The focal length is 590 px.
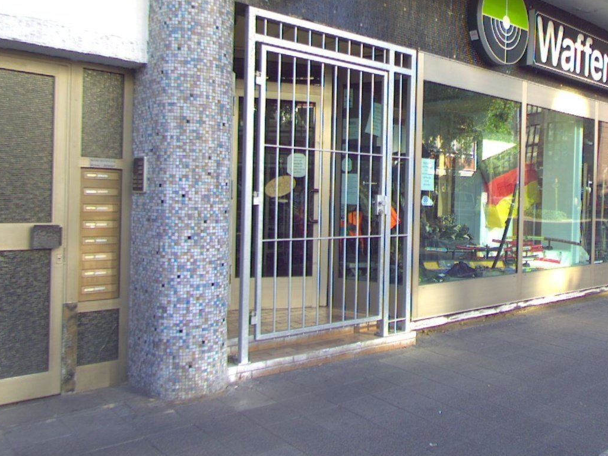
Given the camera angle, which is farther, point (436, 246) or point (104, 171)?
point (436, 246)

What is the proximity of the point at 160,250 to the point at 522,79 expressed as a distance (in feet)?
14.6

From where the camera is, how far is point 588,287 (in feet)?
24.8

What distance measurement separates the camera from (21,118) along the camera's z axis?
13.3 feet

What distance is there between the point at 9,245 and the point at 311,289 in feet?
9.31

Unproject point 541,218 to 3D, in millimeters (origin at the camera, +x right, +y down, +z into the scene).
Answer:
(3500, -125, 8294)

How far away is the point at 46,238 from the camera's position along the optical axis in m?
4.12

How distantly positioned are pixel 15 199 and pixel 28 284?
21.3 inches

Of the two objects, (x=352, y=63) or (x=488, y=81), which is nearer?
(x=352, y=63)

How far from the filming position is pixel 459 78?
18.7 ft

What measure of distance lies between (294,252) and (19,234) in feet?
6.94

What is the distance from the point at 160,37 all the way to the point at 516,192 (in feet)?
14.0

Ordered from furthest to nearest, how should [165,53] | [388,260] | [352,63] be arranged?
[388,260]
[352,63]
[165,53]

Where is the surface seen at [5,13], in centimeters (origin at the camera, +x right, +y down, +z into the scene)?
(-176, -124, 376)

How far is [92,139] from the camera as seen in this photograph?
4.29m

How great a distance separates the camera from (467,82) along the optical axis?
5.80 metres

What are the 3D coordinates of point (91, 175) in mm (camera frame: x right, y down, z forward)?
(-1453, -357, 4329)

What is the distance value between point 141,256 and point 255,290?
1.69m

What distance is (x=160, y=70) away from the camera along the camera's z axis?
4.09 meters

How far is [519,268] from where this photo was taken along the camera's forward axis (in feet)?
21.4

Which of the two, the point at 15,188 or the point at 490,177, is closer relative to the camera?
the point at 15,188

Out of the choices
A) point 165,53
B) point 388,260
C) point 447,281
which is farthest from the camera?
point 447,281

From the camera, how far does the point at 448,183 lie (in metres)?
7.83
